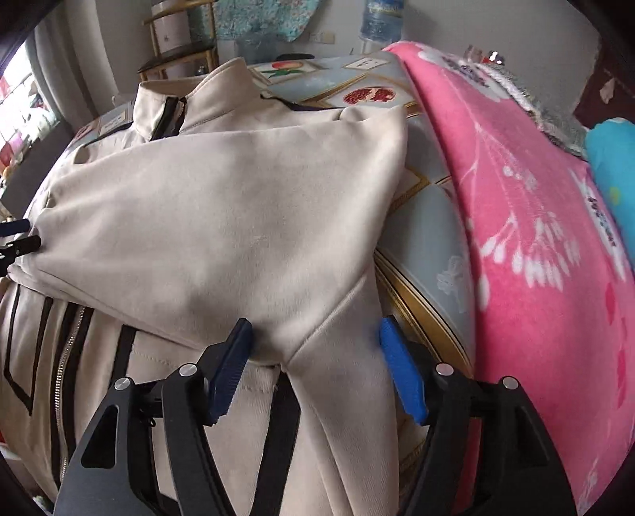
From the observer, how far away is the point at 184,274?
0.124m

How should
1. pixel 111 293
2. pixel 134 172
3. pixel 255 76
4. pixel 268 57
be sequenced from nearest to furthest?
pixel 111 293 → pixel 134 172 → pixel 255 76 → pixel 268 57

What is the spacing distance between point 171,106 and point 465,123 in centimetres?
34.2

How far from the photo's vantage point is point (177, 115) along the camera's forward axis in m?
0.213

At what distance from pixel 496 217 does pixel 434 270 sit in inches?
3.65

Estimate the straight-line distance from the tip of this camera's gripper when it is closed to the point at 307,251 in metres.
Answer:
0.043

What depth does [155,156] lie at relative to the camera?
6.93 inches

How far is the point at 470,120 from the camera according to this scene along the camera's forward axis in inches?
8.30

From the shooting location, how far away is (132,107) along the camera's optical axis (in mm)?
293

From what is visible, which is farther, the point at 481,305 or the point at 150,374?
the point at 481,305

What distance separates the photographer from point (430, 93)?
0.259 meters

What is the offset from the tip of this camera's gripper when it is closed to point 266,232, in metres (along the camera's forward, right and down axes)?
(0.012, -0.029, -0.054)

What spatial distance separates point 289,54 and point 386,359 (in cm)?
174.5

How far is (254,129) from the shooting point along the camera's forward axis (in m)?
0.213

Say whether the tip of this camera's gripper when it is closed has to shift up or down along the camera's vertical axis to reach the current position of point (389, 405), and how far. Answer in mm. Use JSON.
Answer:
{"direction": "down", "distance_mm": 31}

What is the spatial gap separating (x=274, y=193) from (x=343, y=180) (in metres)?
0.046

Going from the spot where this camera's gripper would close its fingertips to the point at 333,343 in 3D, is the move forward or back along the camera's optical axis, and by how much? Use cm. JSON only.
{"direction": "back", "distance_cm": 2.2}

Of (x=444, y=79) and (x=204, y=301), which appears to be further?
(x=444, y=79)

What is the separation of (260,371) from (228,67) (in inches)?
11.23

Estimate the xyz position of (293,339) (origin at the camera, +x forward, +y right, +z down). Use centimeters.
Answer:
(11.1, -1.0, 3.6)

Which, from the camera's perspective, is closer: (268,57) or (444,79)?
(444,79)

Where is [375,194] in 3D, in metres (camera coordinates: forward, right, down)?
(0.138, 0.036, -0.040)

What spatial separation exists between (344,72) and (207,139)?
0.266 meters

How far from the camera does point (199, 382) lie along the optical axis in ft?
0.223

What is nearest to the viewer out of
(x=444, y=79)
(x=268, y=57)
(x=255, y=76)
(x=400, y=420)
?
(x=400, y=420)

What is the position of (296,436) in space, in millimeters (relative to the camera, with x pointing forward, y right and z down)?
(101, -9, 88)

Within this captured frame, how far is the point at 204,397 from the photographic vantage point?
0.064 meters
